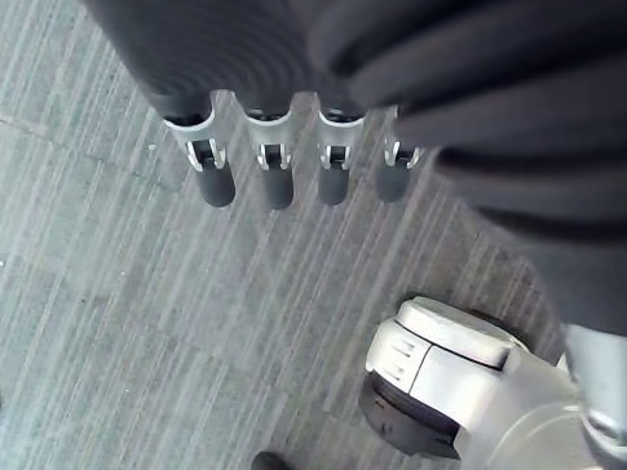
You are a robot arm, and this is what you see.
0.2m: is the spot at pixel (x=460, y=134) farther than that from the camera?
no
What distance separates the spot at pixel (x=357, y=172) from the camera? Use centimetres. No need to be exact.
approximately 57cm
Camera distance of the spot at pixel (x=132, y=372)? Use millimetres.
approximately 657mm
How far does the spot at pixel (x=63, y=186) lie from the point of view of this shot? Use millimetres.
approximately 666mm
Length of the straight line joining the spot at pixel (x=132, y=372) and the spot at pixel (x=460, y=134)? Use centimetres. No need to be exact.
approximately 71cm
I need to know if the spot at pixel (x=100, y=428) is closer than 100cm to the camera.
yes
